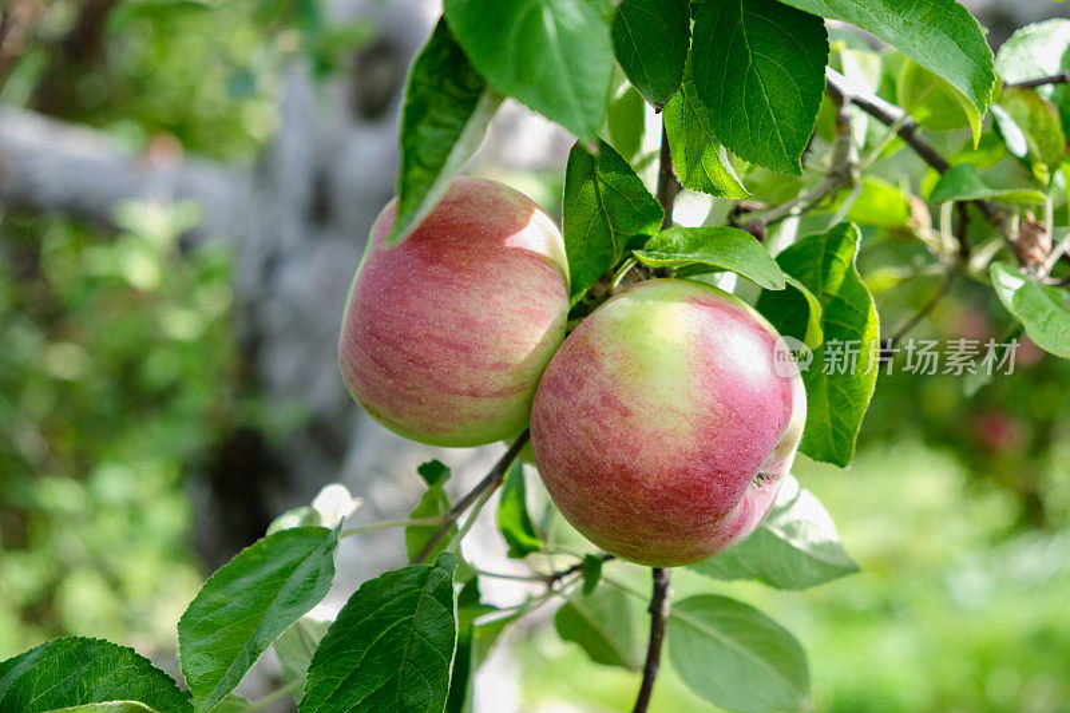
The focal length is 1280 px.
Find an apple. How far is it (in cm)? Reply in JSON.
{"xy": [668, 422], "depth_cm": 32.5}
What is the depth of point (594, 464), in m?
0.328
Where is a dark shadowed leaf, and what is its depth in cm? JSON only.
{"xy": [840, 344], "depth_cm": 35.2}
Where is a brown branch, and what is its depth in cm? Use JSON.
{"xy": [907, 135], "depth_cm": 42.0}
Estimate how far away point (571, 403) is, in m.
0.330
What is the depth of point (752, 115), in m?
0.317
